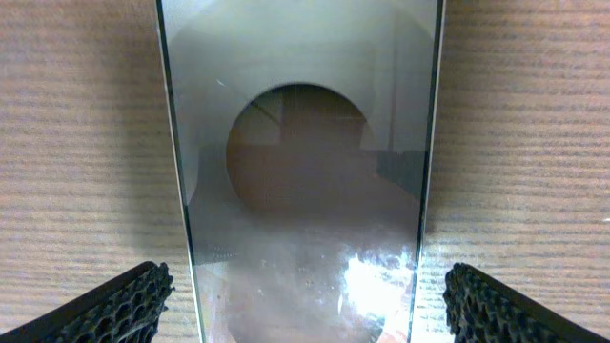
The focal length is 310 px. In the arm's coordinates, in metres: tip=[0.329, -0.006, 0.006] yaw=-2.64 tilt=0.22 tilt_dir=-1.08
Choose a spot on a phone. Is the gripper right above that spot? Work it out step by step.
Phone: at (301, 76)
Where the gripper would land: (304, 253)
Error right in the picture ≈ -0.002 m
Error up in the picture ≈ 0.061 m
Picture right, in the arm's axes = (cos(yaw), sin(yaw)) = (cos(-2.64), sin(-2.64)) = (-0.877, -0.481)
Picture up, in the arm's axes = (-sin(yaw), cos(yaw)) = (0.481, -0.877)
Move = error right × picture right + error up × picture up = -0.002 × (-0.877, -0.481) + 0.061 × (0.481, -0.877) = (0.031, -0.053) m
Goal = tip + move = (0.329, -0.006) + (0.031, -0.053) = (0.360, -0.059) m
Distance to move = √(0.031² + (-0.053)²) = 0.061 m
Lined up (within 0.02 m)? 0.061 ≥ 0.02, so no
